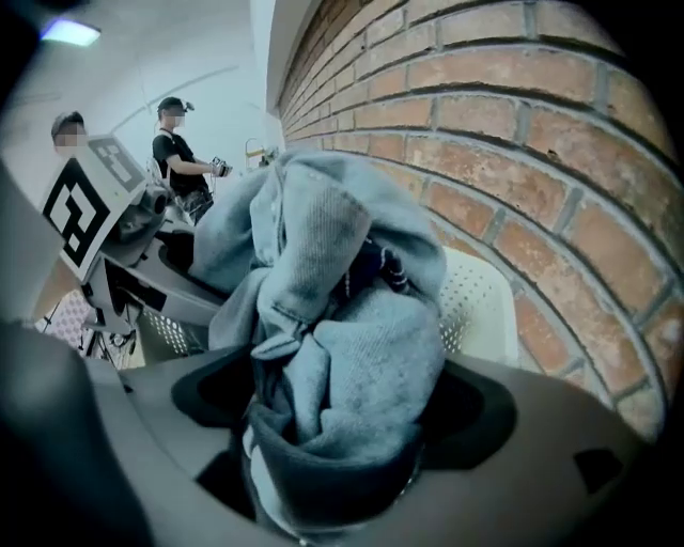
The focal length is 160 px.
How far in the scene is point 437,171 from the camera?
0.183m

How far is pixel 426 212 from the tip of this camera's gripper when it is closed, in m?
0.250

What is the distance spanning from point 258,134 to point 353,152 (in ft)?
6.721

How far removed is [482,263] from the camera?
0.395 feet

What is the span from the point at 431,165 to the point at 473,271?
169mm

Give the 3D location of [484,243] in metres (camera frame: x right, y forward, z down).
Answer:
(0.183, 0.155, -0.038)

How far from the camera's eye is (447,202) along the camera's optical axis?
0.189 m

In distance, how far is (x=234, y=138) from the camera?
4.695 ft

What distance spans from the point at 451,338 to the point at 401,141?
30.3 cm

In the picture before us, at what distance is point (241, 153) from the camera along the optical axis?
157.3 centimetres

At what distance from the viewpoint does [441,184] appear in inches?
7.31

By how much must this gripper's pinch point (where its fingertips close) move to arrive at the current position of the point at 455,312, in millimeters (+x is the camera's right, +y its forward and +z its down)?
(135, 39, -12)

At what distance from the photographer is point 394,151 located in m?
0.243

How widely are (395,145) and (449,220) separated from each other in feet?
0.547

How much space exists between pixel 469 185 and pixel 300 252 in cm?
22.1

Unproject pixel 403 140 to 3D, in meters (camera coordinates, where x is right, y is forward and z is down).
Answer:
(0.114, 0.214, -0.224)

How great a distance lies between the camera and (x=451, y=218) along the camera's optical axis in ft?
0.630

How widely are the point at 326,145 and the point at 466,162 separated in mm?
555

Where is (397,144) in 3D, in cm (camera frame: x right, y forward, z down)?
(10.9, 23.0, -22.8)

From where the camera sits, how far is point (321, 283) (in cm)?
6.2

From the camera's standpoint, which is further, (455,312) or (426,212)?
(426,212)
